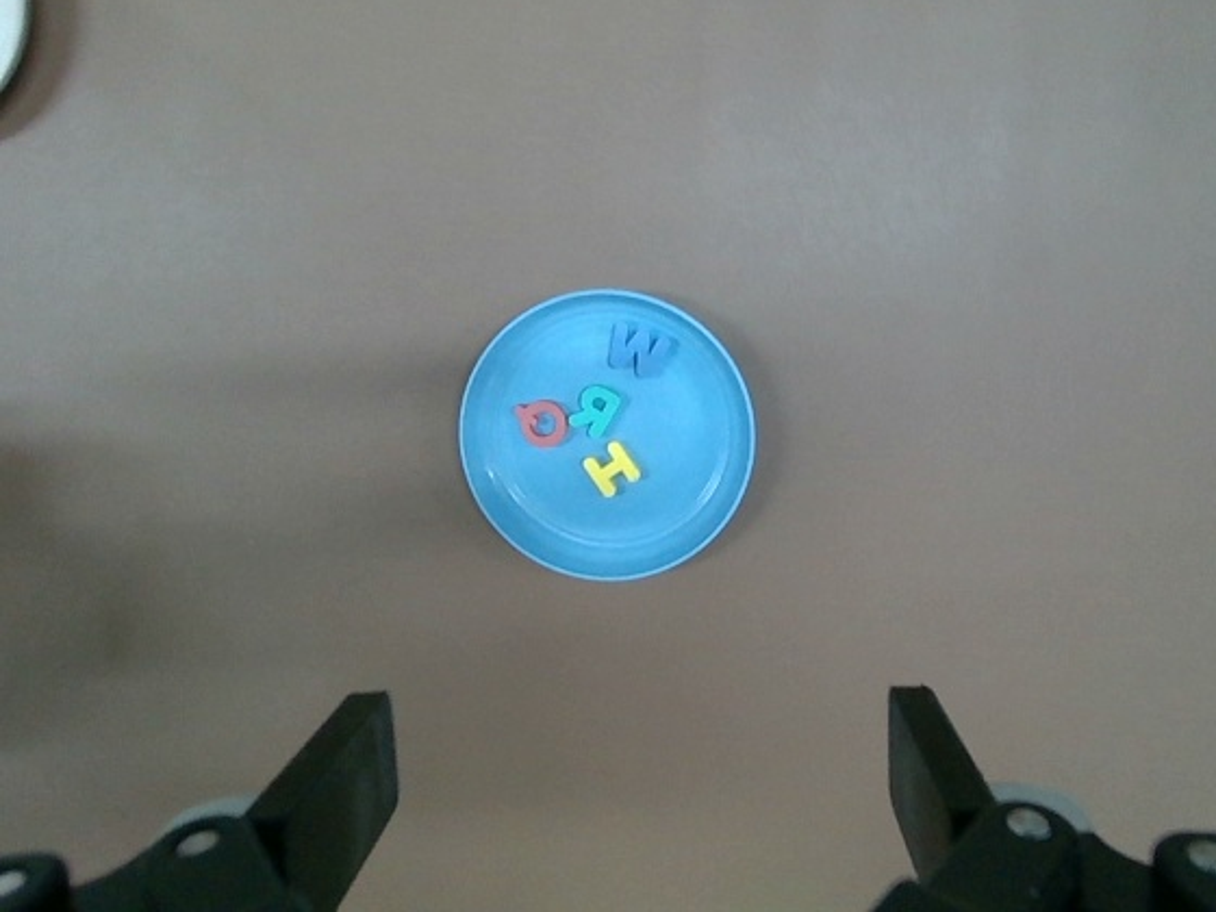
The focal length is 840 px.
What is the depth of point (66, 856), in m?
0.644
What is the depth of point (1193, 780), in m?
0.613
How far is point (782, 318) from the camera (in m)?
0.570
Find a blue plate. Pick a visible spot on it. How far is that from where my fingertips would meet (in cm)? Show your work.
Where the fingertips would meet: pixel (644, 700), depth: about 16.4 cm
Blue plate: pixel (695, 457), depth: about 57.8 cm
Forward = object depth - fingertip depth = 57.8 - 16.4 = 41.4 cm
Right of the fingertips: about 0.8 cm
Down from the fingertips: about -1.7 cm
Total distance = sqrt(forward^2 + right^2 + down^2) = sqrt(41.4^2 + 0.8^2 + (-1.7)^2) = 41.4 cm
